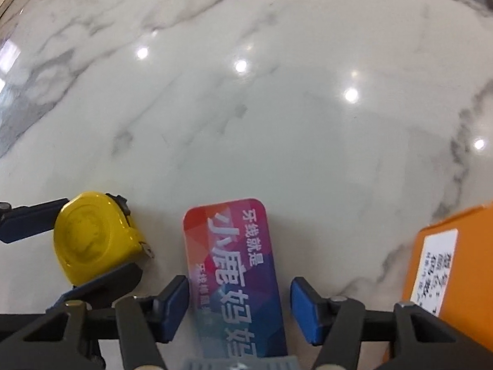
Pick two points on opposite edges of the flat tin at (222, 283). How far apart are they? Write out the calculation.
True size ≈ 3.7 cm
Opposite edges: (191, 288), (275, 275)
Size in pixels = sqrt((275 - 191)^2 + (288 - 275)^2) = 85 px
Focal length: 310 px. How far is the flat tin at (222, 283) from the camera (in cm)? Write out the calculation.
Depth = focal length * true size / size in pixels = 310 * 3.7 / 85 = 13.5 cm
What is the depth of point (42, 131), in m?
0.217
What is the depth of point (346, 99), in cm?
20.0
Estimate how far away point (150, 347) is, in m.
0.067
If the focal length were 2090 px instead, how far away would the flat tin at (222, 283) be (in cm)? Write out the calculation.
Depth = focal length * true size / size in pixels = 2090 * 3.7 / 85 = 91.0 cm
